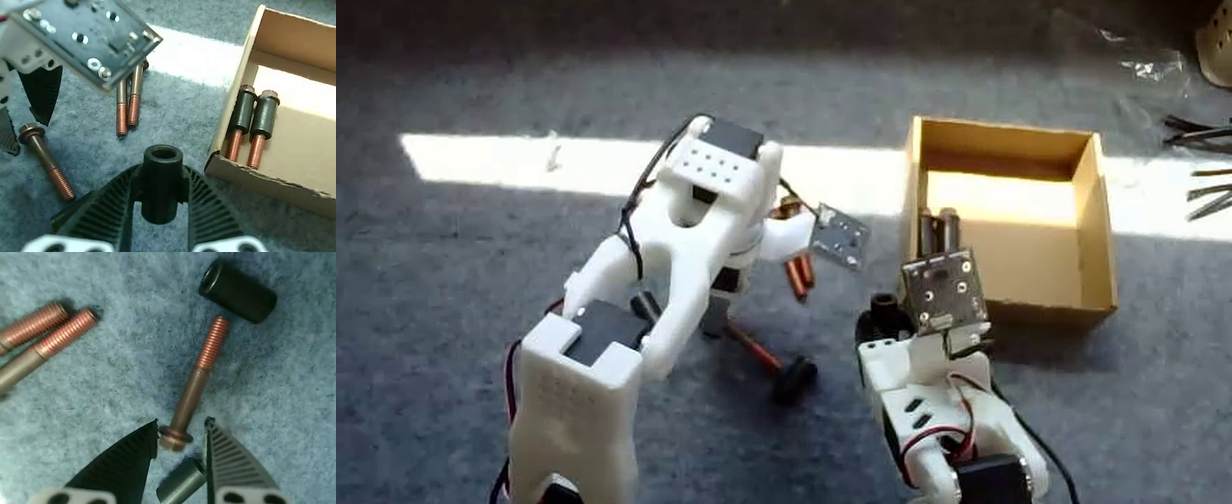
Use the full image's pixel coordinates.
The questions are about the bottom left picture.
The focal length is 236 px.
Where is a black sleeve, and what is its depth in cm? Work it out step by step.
Position in the image: (238, 290)
Edge pixels: (204, 273), (272, 310)
Apparent size = sqrt((272 - 204)^2 + (310 - 273)^2) = 77 px
Real size: about 3.5 cm
Depth = focal length * real size / apparent size = 236 * 3.5 / 77 = 10.7 cm
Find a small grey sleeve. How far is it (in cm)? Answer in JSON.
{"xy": [181, 489], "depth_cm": 15.5}
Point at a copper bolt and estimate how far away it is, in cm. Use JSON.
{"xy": [195, 390], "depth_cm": 12.5}
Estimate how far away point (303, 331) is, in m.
0.138
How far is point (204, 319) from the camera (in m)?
0.121
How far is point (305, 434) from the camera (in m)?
0.181
